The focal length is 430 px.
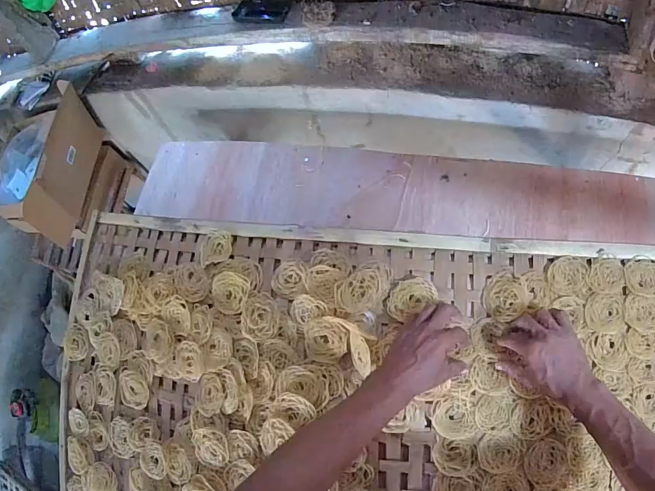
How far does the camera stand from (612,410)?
0.378 m

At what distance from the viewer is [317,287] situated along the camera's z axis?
0.630m

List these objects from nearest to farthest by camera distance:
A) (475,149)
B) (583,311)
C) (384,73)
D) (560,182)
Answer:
(583,311), (560,182), (384,73), (475,149)

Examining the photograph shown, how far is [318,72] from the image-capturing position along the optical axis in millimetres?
734

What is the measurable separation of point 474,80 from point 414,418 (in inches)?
21.64

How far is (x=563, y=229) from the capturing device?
591 mm

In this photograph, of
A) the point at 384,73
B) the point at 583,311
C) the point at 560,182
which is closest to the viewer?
the point at 583,311

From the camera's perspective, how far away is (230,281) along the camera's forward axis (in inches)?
26.23

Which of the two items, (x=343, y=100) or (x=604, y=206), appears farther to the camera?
(x=343, y=100)

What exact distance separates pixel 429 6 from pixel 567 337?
0.553m

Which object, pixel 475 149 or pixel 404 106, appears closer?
pixel 404 106

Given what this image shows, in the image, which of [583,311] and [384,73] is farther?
[384,73]

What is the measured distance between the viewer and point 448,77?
678 millimetres

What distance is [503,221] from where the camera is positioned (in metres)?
0.621

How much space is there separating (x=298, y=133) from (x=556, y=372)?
67.3 cm

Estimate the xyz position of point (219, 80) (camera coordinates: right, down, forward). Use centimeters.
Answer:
(-22.9, -31.3, 78.9)

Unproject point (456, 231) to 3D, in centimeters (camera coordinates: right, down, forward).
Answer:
(19.5, -2.1, 63.2)

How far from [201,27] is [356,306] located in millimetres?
565

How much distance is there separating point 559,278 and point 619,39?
41.5cm

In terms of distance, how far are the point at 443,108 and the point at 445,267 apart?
0.286 m

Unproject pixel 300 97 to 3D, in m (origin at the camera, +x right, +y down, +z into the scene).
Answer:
(-0.059, -0.267, 0.761)

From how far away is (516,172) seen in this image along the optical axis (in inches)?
25.31

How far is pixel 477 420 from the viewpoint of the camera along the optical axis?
52.1cm
